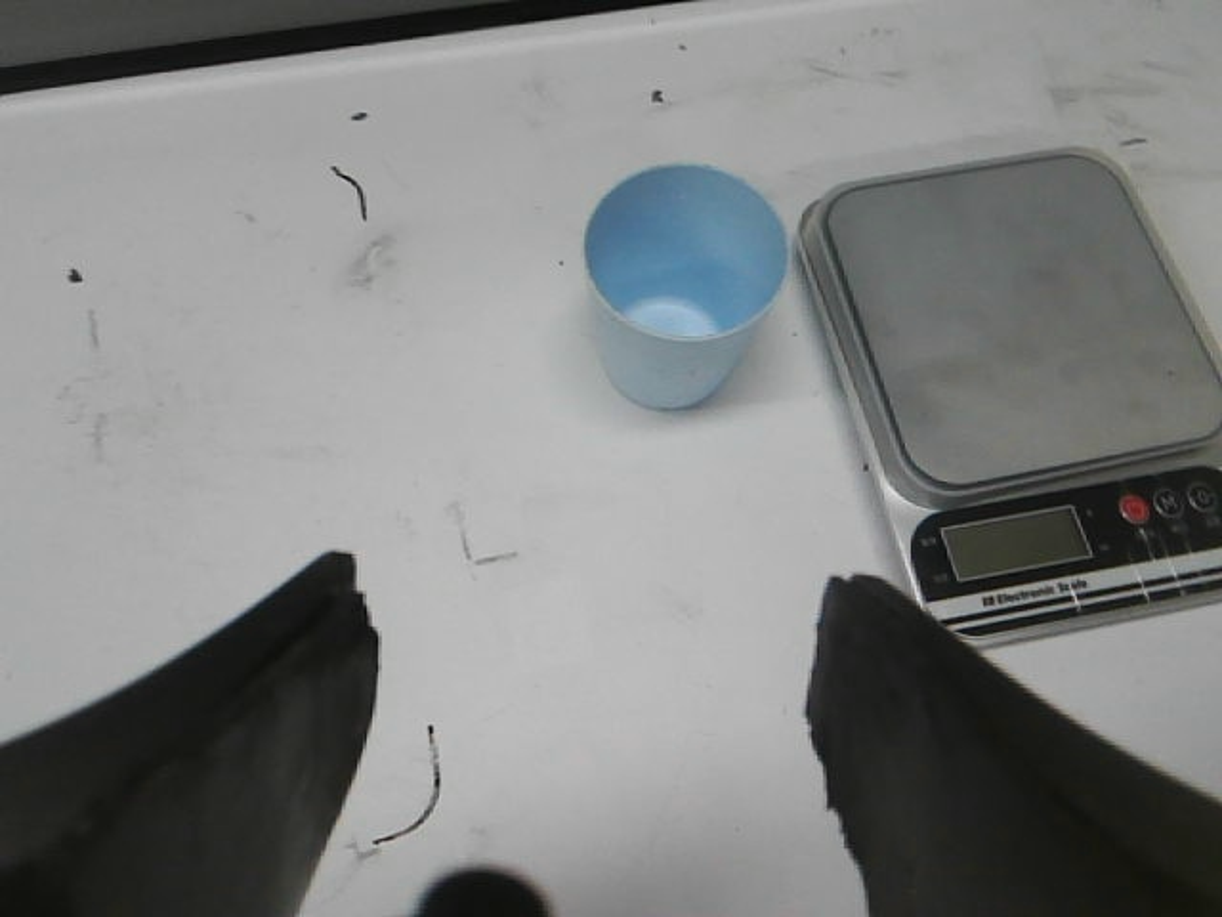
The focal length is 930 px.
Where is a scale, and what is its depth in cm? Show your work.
Position in the image: (1020, 344)
Edge pixels: (973, 165), (1087, 623)
Size in pixels = sqrt((1087 - 973)**2 + (623 - 165)**2) = 472 px
Real size ~ 19.5 cm
Depth = focal length * real size / size in pixels = 930 * 19.5 / 472 = 38.4 cm
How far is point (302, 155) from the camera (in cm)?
44.8
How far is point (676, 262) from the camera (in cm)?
39.1
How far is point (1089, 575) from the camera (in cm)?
35.4
